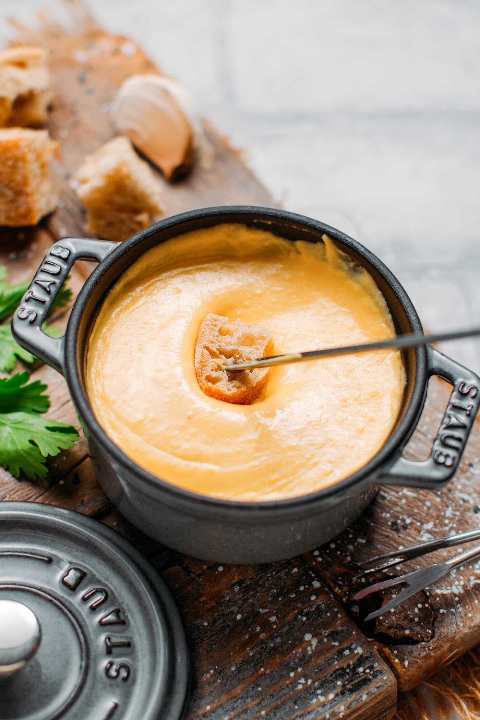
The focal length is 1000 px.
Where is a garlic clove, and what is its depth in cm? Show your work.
Pixel: (159, 121)
Edges: (129, 78), (189, 166)
Apparent size = √((189 − 129)² + (166 − 78)²) = 107 px
Real size ≈ 3.9 cm
Distance from the camera = focal length × real size ÷ apparent size = 1000 × 3.9 ÷ 107 = 36.4 cm
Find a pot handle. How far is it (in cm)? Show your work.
Pixel: (49, 294)
Edges: (29, 351), (78, 238)
Apparent size = √((78 − 29)² + (351 − 238)²) = 123 px
Real size ≈ 3.4 cm
Distance from the camera = focal length × real size ÷ apparent size = 1000 × 3.4 ÷ 123 = 27.6 cm
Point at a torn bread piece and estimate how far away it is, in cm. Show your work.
Pixel: (118, 191)
Edges: (110, 140), (125, 238)
Apparent size = √((125 − 110)² + (238 − 140)²) = 99 px
Real size ≈ 3.5 cm
Distance from the camera = focal length × real size ÷ apparent size = 1000 × 3.5 ÷ 99 = 35.4 cm
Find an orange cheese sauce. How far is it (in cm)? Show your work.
Pixel: (293, 397)
Edges: (90, 343), (403, 389)
Apparent size = √((403 − 90)² + (389 − 343)²) = 316 px
Real size ≈ 9.0 cm
Distance from the camera = focal length × real size ÷ apparent size = 1000 × 9.0 ÷ 316 = 28.5 cm
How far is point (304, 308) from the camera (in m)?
0.301
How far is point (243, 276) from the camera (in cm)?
30.9
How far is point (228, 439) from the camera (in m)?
0.267
